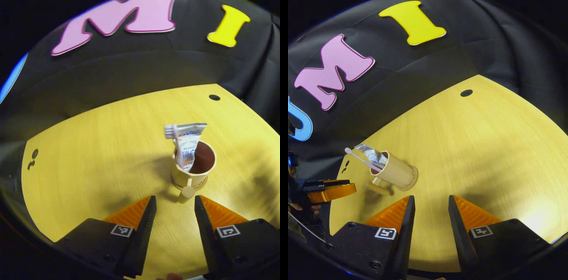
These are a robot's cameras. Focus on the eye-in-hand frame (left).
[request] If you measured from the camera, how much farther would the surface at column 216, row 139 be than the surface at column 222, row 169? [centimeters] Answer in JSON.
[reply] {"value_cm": 6.4}
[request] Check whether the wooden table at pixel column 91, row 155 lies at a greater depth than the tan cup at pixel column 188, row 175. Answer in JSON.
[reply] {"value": true}
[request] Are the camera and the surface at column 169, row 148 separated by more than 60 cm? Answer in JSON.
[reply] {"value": false}
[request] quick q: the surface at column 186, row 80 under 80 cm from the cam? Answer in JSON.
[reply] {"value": true}
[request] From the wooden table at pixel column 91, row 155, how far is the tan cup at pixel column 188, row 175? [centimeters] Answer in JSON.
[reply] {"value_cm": 28.9}
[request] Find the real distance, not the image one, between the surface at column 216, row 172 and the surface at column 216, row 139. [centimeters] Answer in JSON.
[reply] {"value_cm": 12.5}
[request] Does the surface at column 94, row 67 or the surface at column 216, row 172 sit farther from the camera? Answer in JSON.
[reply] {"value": "surface at column 94, row 67"}
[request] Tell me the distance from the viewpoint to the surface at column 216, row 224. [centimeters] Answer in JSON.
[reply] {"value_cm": 6.3}
